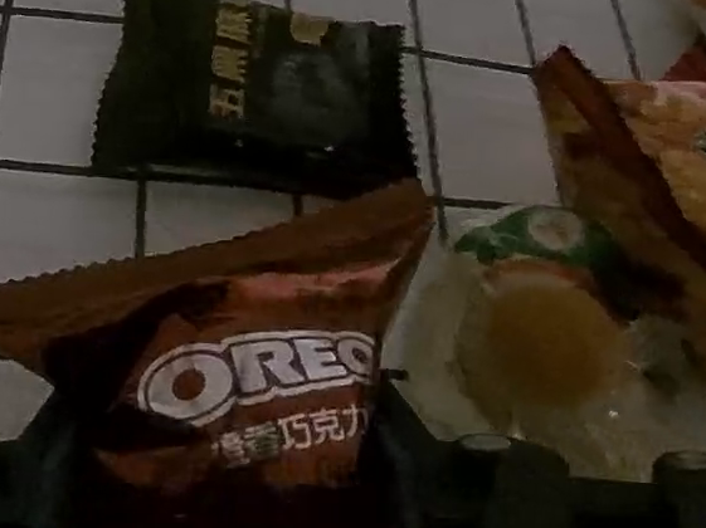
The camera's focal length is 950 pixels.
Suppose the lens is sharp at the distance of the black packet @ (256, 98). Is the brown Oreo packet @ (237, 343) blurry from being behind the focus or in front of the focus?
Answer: In front of the focus.
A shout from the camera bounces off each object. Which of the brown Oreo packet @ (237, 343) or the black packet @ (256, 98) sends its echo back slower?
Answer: The black packet.
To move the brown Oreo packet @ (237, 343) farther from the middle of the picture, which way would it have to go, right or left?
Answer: Left.
